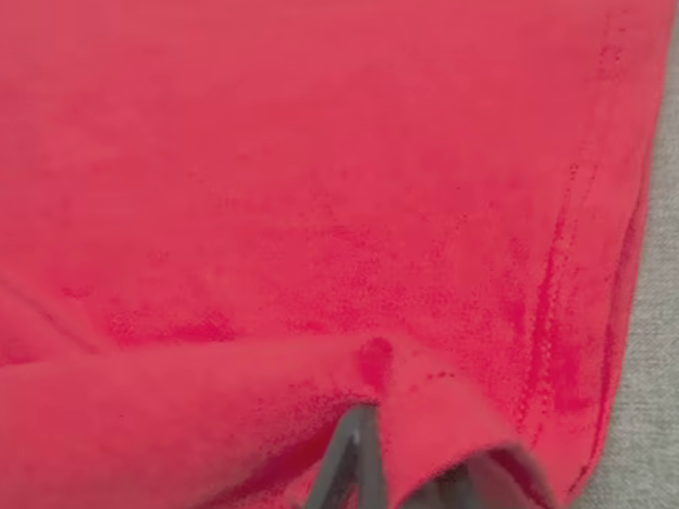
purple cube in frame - no
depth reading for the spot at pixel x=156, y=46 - 28.5 centimetres
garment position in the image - x=167, y=176
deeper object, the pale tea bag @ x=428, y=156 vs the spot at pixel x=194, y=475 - not in the image
